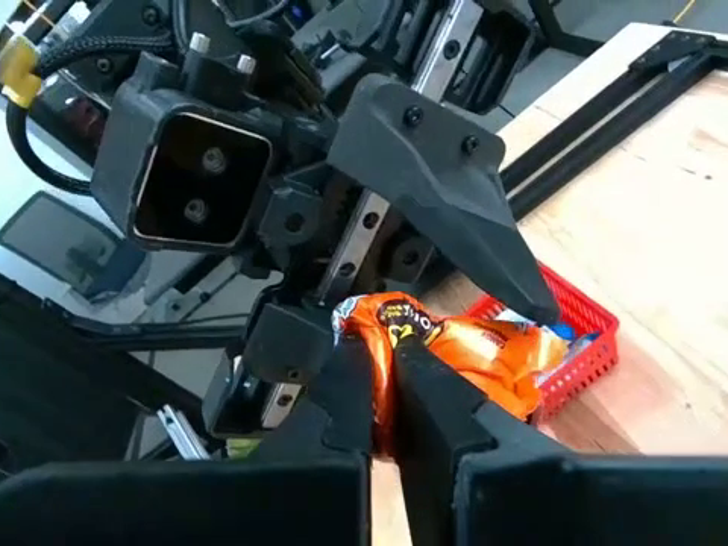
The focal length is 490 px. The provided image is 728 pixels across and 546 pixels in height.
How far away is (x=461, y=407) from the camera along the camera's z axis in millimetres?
72

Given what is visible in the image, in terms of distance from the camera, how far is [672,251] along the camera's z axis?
0.442m

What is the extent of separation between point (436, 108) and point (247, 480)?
0.442 ft

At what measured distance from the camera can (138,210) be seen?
151mm

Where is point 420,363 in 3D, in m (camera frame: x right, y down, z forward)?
(0.010, 0.016, 0.089)

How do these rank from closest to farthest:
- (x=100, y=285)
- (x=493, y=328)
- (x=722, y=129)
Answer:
(x=493, y=328)
(x=722, y=129)
(x=100, y=285)

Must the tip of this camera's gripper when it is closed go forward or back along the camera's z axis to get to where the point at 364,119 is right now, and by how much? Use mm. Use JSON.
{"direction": "forward", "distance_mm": 33}

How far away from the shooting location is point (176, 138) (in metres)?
0.148

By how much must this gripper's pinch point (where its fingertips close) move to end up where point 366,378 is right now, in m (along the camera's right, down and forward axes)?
(-0.005, -0.001, -0.027)

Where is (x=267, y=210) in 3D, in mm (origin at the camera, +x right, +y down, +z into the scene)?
(-32, -21, 164)

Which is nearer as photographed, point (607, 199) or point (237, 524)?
point (237, 524)

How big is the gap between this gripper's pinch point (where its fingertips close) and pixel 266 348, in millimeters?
68

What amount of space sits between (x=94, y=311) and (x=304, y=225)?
3426mm

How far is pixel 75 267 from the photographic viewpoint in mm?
3151

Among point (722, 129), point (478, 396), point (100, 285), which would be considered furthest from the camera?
point (100, 285)

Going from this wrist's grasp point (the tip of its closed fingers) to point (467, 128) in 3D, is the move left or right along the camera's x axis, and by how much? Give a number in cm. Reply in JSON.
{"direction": "right", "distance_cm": 2.7}

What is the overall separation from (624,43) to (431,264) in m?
0.404

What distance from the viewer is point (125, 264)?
3148 mm

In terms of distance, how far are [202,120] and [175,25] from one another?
65 mm

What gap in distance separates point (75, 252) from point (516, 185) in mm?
3318

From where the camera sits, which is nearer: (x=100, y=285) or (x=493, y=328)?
(x=493, y=328)

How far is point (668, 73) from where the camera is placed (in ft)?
1.831

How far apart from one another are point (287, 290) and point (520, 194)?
47.1cm

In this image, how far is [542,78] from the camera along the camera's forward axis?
236.1 centimetres

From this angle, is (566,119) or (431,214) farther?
(566,119)

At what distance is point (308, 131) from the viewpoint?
0.170 meters

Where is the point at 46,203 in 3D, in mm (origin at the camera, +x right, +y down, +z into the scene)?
(-2104, -457, 3150)
